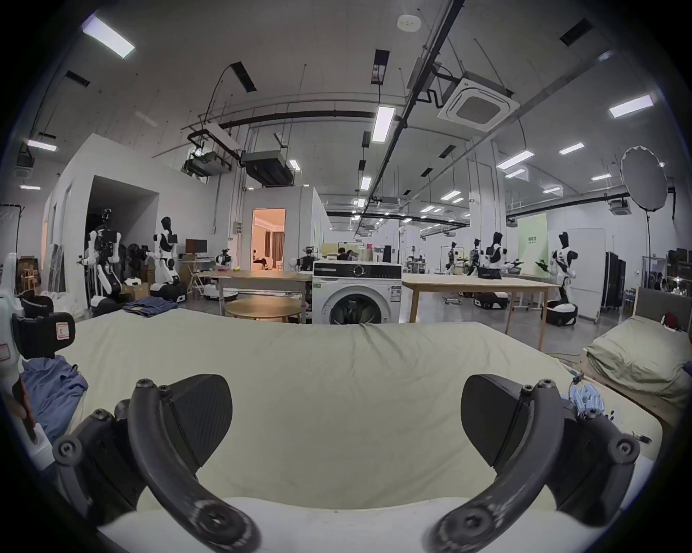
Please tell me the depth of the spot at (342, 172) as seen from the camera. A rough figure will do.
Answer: Approx. 8.1 m.
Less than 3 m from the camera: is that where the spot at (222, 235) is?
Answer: No.
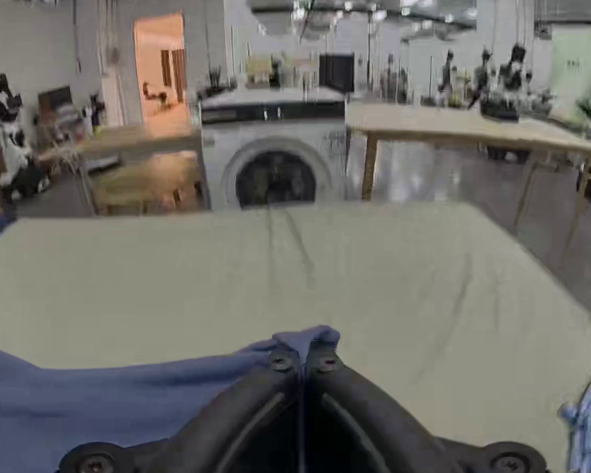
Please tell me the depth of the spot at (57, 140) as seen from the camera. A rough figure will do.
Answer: Approx. 3.3 m.
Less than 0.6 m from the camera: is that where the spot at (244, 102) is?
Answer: No.
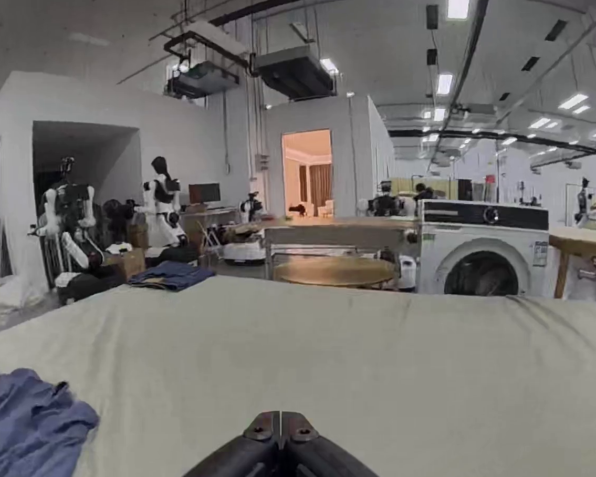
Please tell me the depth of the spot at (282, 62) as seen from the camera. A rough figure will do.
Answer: Approx. 4.7 m.
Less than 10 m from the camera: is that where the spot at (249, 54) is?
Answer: Yes.
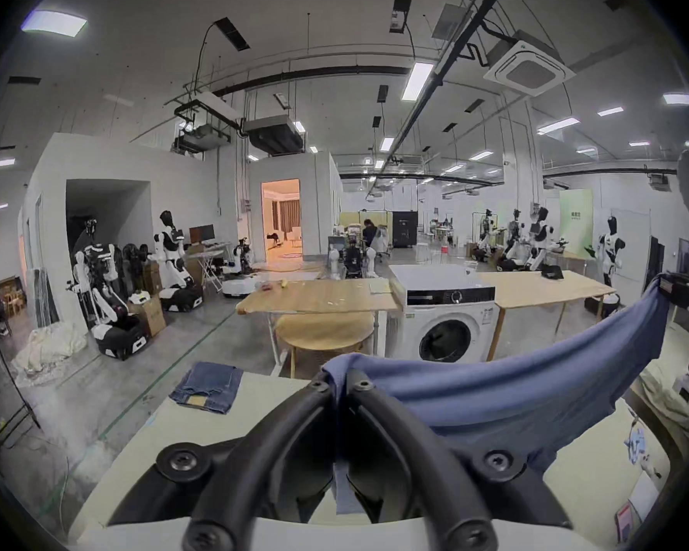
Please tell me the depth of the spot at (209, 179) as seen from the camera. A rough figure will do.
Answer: Approx. 4.8 m.
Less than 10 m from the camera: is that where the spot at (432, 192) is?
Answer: Yes.
